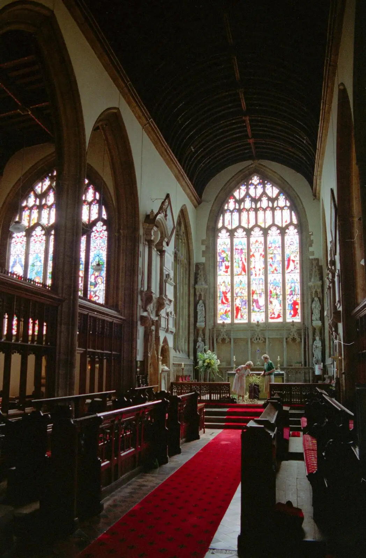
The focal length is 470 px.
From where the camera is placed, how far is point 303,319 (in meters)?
18.4

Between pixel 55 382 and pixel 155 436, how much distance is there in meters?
2.46

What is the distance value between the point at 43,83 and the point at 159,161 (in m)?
4.68

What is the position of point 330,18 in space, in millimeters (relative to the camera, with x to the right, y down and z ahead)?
(2920, -5159, 9391)

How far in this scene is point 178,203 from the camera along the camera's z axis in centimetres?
1750

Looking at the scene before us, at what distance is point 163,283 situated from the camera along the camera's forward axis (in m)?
14.7

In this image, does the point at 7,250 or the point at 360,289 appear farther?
the point at 7,250

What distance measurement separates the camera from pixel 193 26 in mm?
11227

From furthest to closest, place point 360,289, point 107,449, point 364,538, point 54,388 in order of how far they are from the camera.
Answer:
1. point 360,289
2. point 54,388
3. point 107,449
4. point 364,538

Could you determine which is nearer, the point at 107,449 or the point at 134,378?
the point at 107,449

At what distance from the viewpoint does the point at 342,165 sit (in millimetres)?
11000

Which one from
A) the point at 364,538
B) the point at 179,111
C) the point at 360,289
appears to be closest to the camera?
the point at 364,538

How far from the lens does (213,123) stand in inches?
644

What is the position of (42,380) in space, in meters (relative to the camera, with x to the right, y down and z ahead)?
(-3.24, 2.35, 10.98)

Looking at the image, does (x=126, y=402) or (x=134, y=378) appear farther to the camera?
(x=134, y=378)

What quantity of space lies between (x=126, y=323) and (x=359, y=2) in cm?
855

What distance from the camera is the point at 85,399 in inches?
318

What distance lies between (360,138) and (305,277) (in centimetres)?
1110

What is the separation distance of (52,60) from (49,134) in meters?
5.07

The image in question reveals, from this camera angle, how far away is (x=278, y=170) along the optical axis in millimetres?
19812

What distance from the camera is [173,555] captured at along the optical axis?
146 inches

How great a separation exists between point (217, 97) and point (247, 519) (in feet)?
43.3

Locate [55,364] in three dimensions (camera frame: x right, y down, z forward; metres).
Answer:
(-2.38, 1.61, 8.88)
